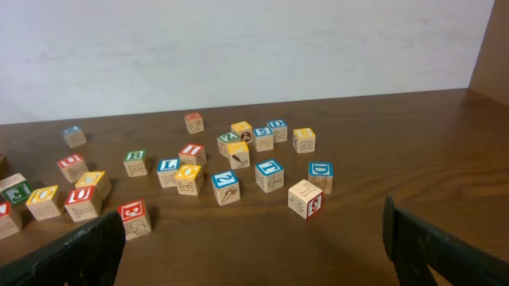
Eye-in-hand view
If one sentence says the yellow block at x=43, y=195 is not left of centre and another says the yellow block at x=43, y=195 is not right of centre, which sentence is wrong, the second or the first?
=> the first
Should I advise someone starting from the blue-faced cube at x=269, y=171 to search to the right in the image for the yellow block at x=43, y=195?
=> no
